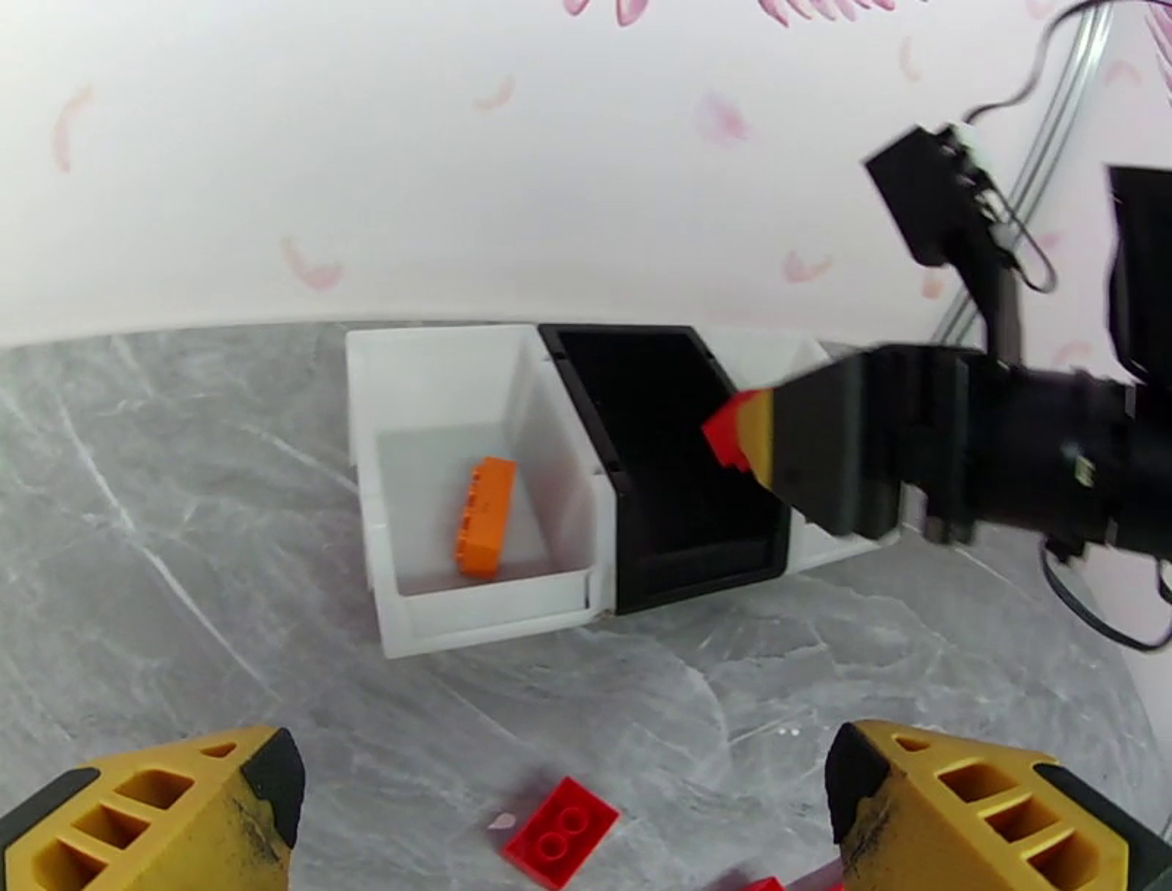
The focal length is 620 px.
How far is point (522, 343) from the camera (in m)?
0.380
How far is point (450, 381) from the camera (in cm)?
38.7
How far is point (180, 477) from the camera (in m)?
0.334
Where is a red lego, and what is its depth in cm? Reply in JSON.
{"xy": [572, 821], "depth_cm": 24.4}
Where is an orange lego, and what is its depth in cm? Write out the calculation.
Pixel: (490, 493)
Edge pixels: (472, 577), (496, 457)
Span in the image = √((496 − 472)² + (577 − 457)²) = 122 px
True span ≈ 7.1 cm
Distance = focal length × true span / span in the image = 620 × 7.1 / 122 = 36.1 cm
